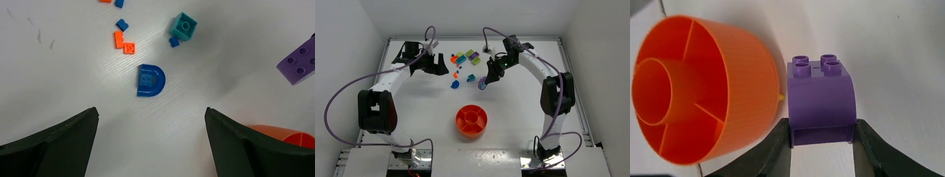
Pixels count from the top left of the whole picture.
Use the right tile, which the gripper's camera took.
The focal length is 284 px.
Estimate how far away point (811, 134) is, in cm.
13.9
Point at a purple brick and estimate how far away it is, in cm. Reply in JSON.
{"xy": [821, 95], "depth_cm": 13.3}
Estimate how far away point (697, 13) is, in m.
0.392
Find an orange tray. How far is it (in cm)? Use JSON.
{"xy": [748, 90], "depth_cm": 26.3}
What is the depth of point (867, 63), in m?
0.285
